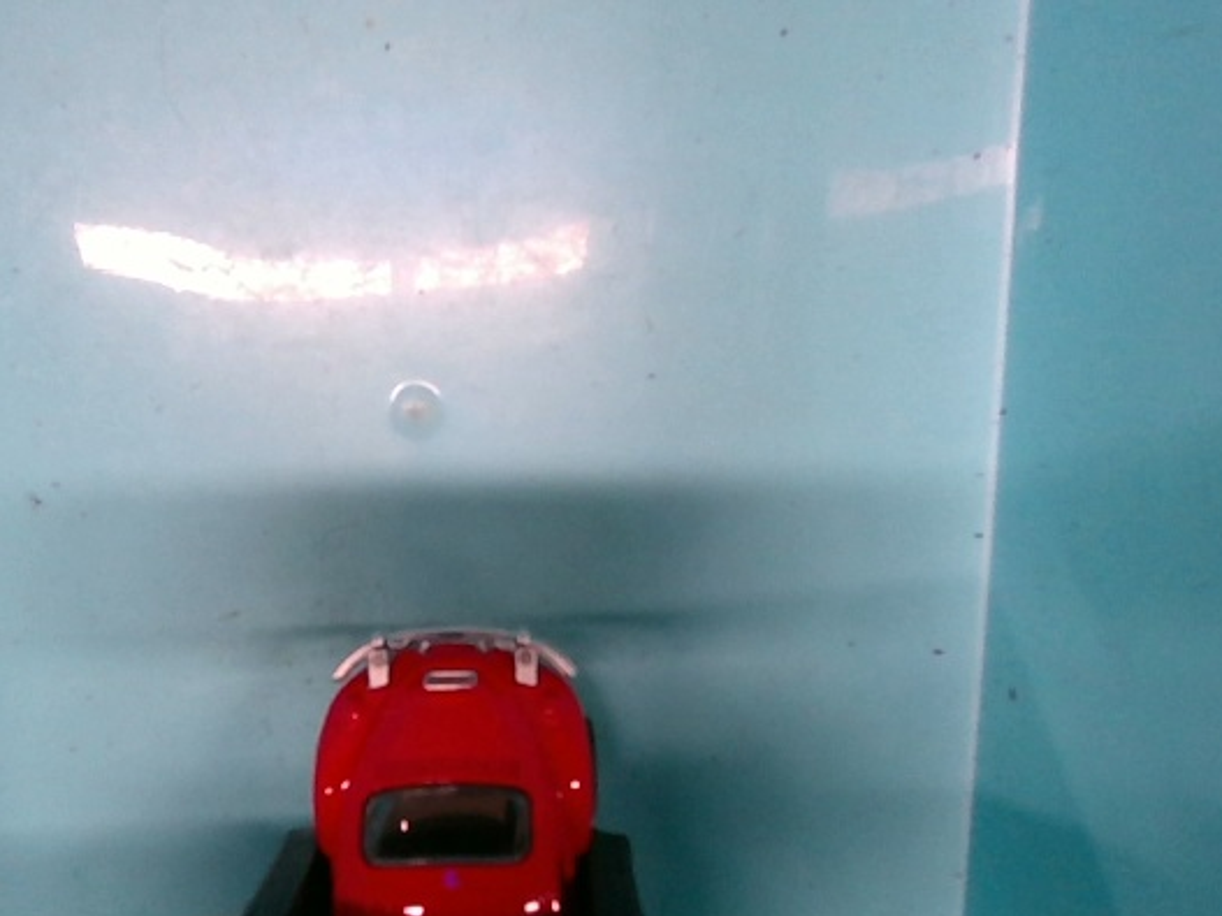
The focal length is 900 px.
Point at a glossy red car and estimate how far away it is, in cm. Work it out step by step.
Location: (455, 794)
Opposite edges: (332, 871), (573, 871)
Size in the image = 573 - 332 = 241 px
Actual size: about 3.6 cm
Distance = focal length * actual size / size in the image = 900 * 3.6 / 241 = 13.4 cm
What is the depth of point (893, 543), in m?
0.173
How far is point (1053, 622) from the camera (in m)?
0.157
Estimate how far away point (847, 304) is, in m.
0.164
